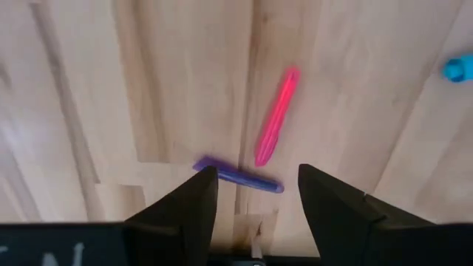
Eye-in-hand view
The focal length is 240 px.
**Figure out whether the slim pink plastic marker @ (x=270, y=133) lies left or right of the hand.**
right

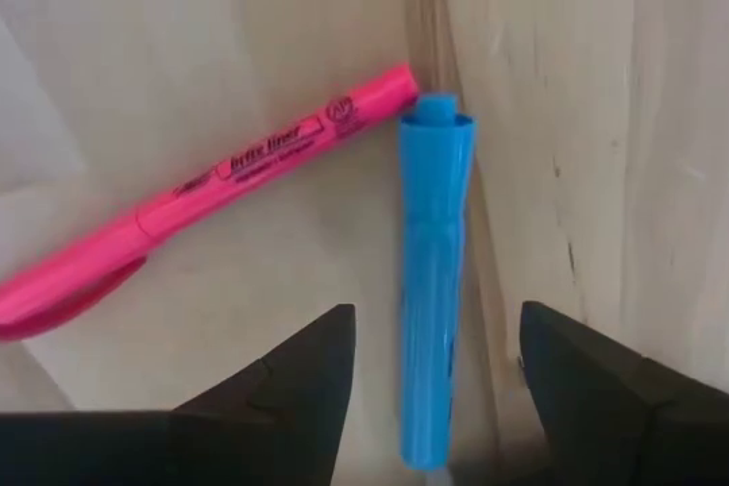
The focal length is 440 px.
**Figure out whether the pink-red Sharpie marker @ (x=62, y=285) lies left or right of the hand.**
left

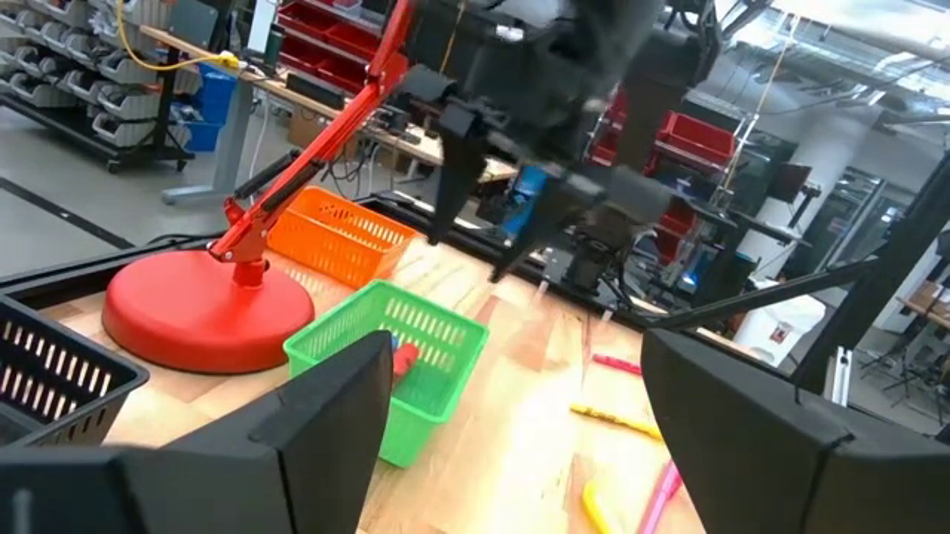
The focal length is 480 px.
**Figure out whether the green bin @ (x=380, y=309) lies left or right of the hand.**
left

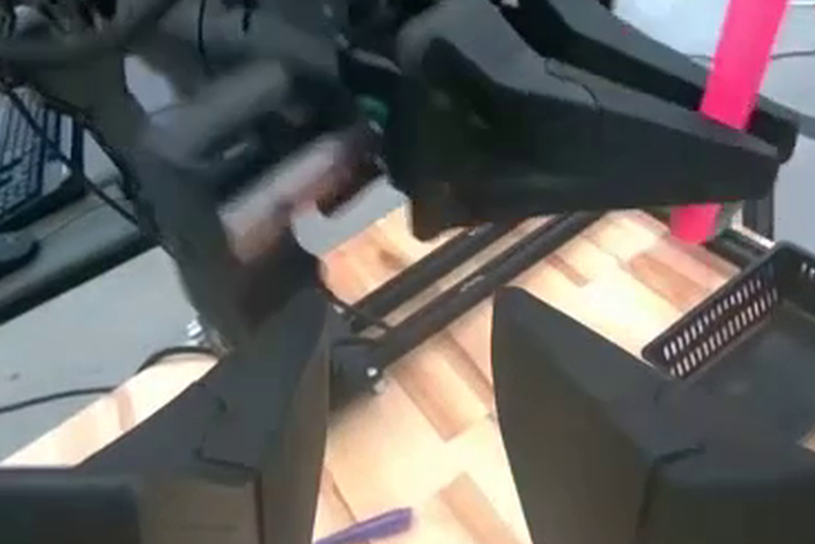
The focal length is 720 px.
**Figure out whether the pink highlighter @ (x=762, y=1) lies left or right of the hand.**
right

